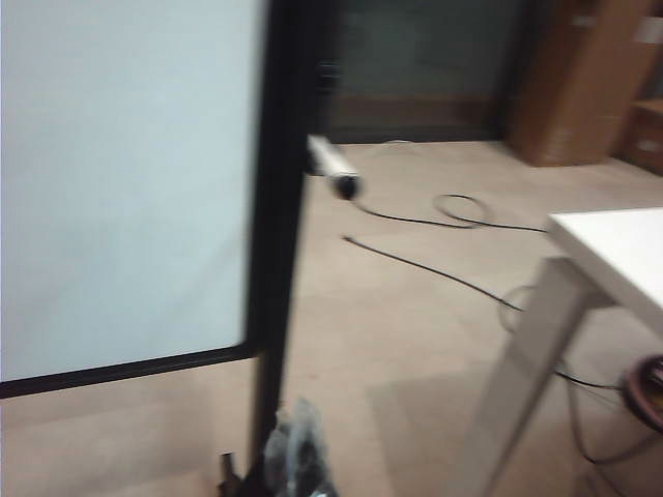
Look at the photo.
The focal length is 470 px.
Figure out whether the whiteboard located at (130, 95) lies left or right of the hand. Easy: left.
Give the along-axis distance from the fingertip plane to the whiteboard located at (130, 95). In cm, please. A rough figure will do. About 20cm, forward only.
